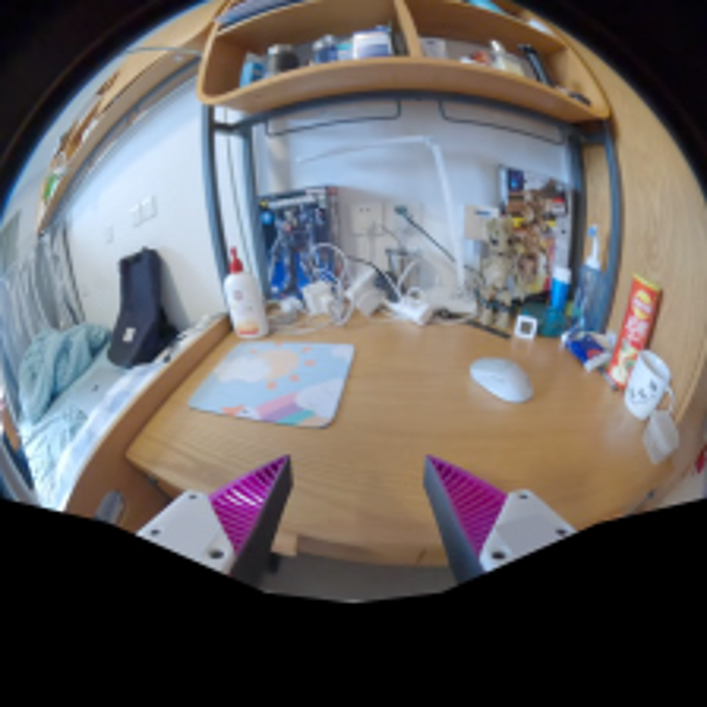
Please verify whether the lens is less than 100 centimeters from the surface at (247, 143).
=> Yes
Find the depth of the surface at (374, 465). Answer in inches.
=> 11.6 inches
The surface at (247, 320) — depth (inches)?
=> 21.7 inches
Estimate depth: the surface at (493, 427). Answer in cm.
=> 31.8 centimeters
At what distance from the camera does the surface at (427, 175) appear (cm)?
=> 55.5 centimeters
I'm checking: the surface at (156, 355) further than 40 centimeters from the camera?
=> Yes
